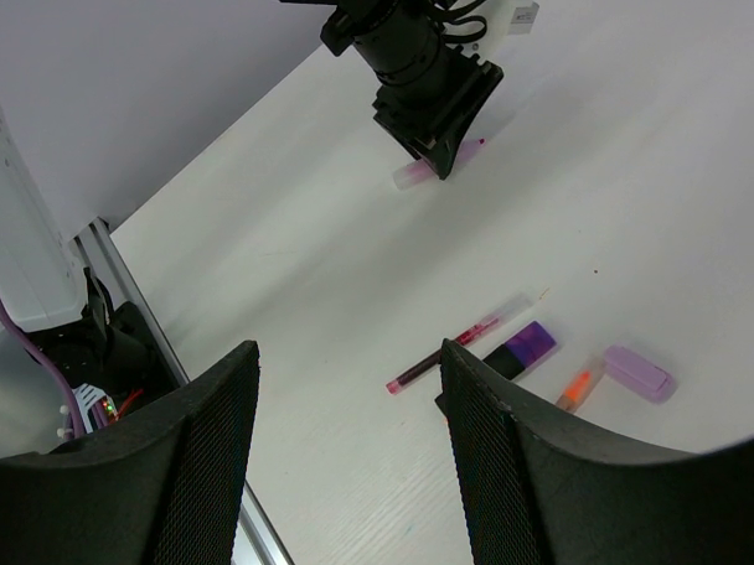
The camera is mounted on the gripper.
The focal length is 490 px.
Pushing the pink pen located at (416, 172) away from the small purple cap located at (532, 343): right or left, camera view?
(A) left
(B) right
A
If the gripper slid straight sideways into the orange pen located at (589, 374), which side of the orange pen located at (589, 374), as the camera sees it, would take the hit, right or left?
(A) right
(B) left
B
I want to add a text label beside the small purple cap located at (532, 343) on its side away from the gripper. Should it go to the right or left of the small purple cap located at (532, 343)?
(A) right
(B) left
A
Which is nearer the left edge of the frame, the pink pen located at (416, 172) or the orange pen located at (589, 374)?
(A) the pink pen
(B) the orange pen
A
